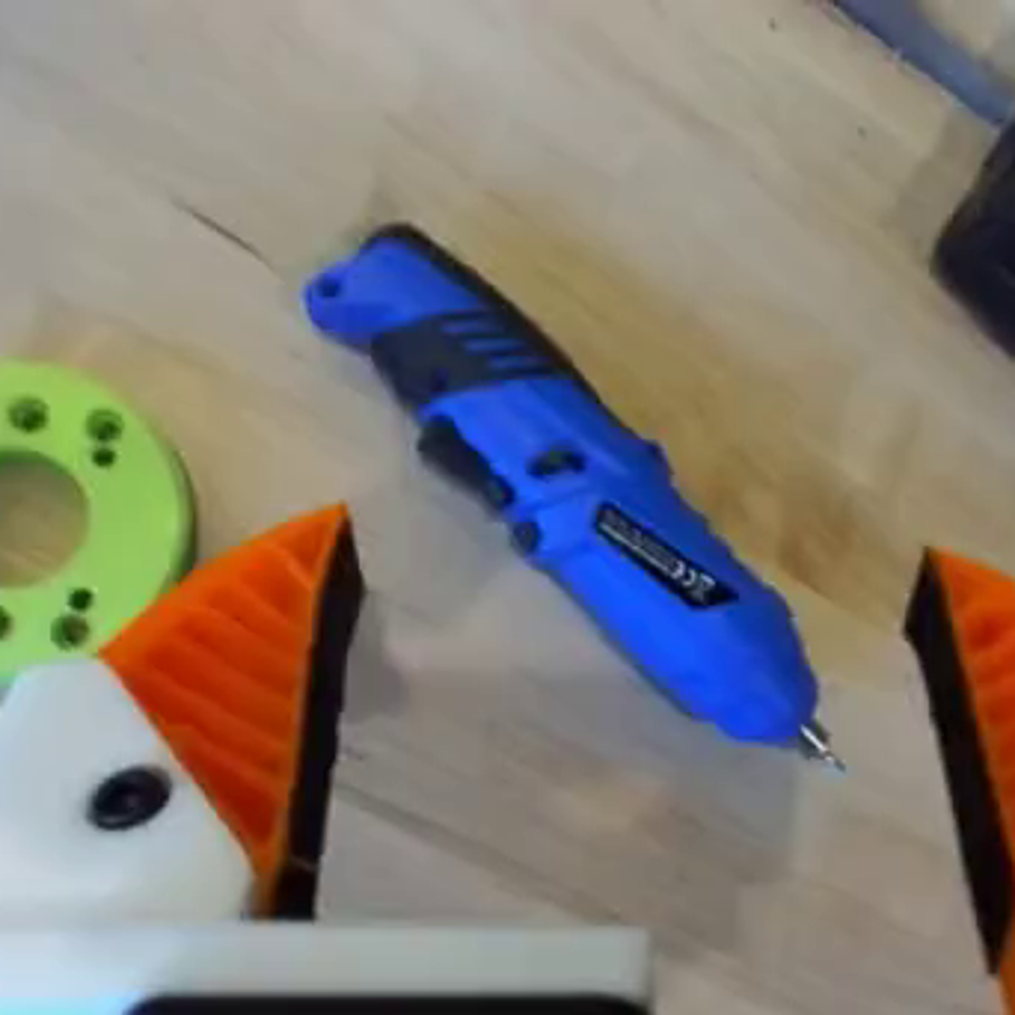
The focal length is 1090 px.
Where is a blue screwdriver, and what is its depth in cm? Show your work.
Location: (559, 485)
Edge pixels: (347, 255), (826, 742)
Size in pixels = √((826 - 347)² + (742 - 255)²) = 683 px
Real size ≈ 22.0 cm
Depth = focal length · real size / size in pixels = 1090 · 22.0 / 683 = 35.1 cm
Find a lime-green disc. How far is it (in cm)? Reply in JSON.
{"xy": [1, 517], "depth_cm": 30.8}
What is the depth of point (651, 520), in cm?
33.1
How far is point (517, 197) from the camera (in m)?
0.380
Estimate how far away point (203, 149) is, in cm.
34.4
